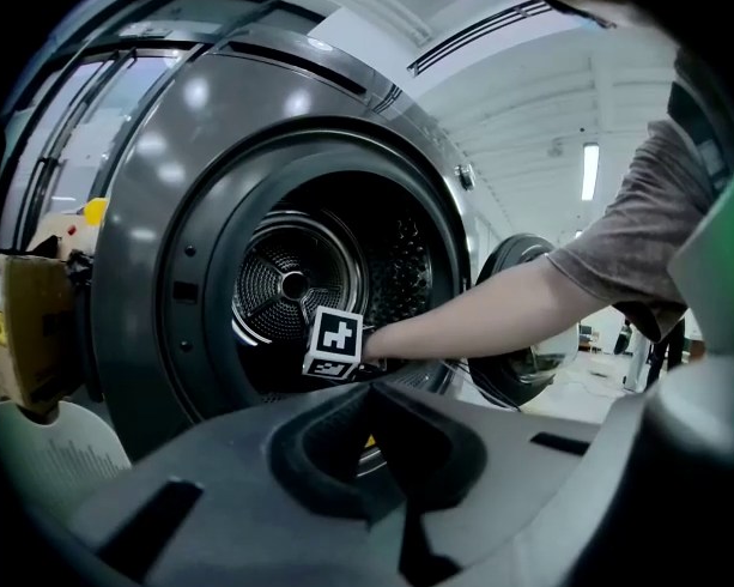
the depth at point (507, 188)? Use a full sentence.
From the viewpoint of this photo, point (507, 188) is 93.0 in away.

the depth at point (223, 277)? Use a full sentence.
From the viewpoint of this photo, point (223, 277) is 4.6 in away.

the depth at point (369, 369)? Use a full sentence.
From the viewpoint of this photo, point (369, 369) is 11.9 in away.

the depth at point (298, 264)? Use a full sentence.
From the viewpoint of this photo, point (298, 264) is 23.6 in away.

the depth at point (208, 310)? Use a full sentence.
From the viewpoint of this photo, point (208, 310) is 4.4 in away.

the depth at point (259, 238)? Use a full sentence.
From the viewpoint of this photo, point (259, 238) is 20.1 in away.

